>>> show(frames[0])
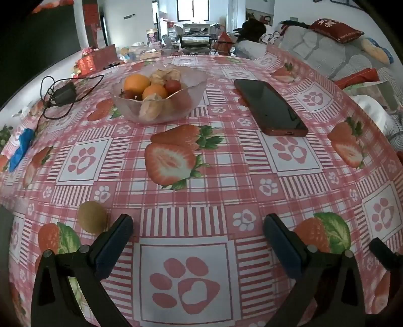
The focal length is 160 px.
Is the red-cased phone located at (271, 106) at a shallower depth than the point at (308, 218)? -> no
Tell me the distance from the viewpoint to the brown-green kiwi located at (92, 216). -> 9.3 centimeters or so.
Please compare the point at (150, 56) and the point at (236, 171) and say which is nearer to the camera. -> I'd say the point at (236, 171).
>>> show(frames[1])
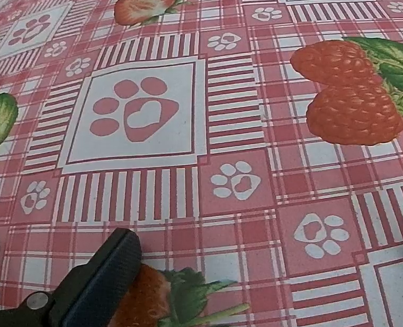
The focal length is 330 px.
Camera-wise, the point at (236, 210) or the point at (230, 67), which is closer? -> Should be the point at (236, 210).
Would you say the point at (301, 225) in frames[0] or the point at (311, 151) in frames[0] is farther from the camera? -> The point at (311, 151) in frames[0], I'd say.
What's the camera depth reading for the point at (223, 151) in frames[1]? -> Around 14.0 centimeters.
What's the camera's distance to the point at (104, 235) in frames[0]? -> Depth: 7.5 centimeters.
